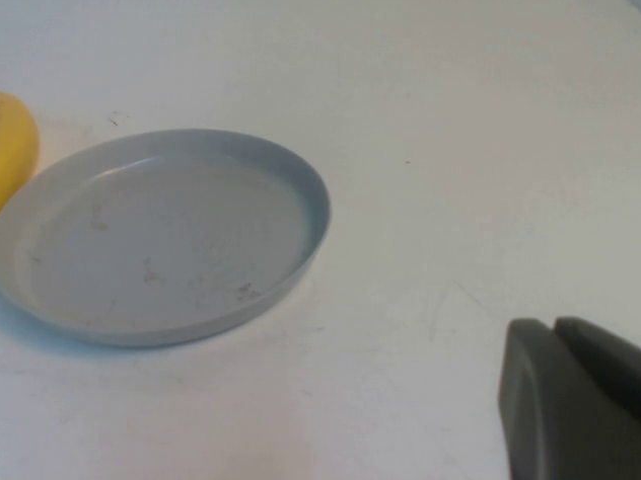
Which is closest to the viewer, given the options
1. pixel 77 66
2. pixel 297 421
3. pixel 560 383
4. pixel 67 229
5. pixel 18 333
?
pixel 560 383

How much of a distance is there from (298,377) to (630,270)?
192 millimetres

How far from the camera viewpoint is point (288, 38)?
0.581 m

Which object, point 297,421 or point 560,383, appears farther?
point 297,421

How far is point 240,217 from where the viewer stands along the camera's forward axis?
0.374 m

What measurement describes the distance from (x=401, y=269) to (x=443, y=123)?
0.164 m

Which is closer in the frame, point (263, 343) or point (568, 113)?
point (263, 343)

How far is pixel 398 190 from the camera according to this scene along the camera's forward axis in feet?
1.312

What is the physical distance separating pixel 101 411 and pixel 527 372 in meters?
0.228

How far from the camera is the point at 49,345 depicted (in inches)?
12.16

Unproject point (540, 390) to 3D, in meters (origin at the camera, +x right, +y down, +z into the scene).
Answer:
(0.032, 0.022, 0.091)

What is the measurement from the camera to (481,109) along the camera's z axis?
1.562 ft

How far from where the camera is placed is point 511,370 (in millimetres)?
116

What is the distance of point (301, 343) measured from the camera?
0.306 metres

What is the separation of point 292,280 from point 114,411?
0.108m

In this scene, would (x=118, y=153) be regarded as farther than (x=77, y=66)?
No

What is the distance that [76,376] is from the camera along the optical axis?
29.5 centimetres

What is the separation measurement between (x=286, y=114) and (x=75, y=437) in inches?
11.35

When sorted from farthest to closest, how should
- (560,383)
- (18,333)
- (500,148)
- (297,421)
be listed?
(500,148) → (18,333) → (297,421) → (560,383)

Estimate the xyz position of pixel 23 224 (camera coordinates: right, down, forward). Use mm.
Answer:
(-176, -9, 368)

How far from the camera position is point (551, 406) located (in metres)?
0.083

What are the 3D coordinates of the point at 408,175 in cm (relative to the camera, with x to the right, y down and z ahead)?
(5.9, -4.3, 41.2)

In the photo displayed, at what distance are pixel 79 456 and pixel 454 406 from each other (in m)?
0.165
